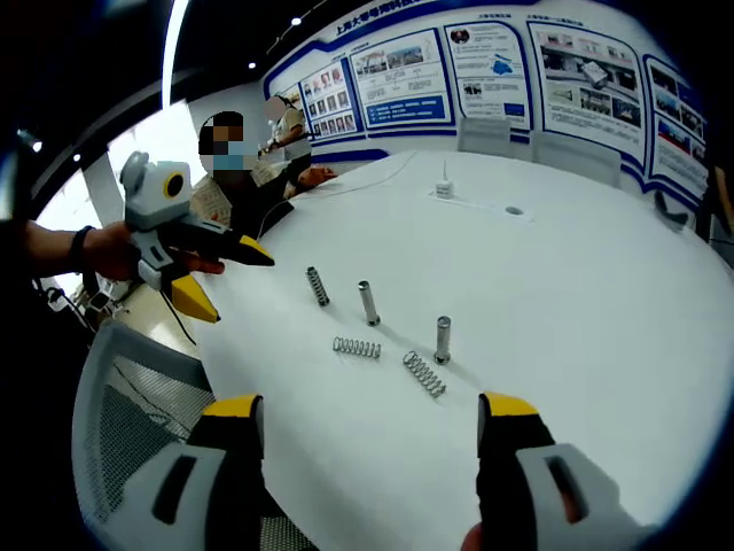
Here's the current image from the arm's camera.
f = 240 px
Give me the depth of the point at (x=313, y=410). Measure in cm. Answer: About 20.8 cm from the camera.
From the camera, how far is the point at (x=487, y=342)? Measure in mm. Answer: It's about 228 mm away.
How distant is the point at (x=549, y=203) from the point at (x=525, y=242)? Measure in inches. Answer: Around 9.1 in.
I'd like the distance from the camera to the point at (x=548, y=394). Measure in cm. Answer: 16.4 cm or so.
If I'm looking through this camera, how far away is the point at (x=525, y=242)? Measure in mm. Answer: Around 344 mm.
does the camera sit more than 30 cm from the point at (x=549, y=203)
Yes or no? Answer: Yes
